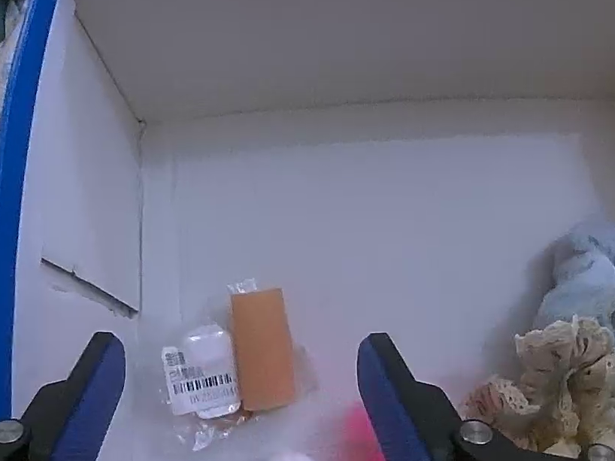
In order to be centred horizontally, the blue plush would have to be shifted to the left.
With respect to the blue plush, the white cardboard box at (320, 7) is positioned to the left in the frame.
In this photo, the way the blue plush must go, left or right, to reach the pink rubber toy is left.
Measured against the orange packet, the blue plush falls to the right in the image.
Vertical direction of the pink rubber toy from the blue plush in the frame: down
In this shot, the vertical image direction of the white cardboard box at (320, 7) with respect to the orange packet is up.
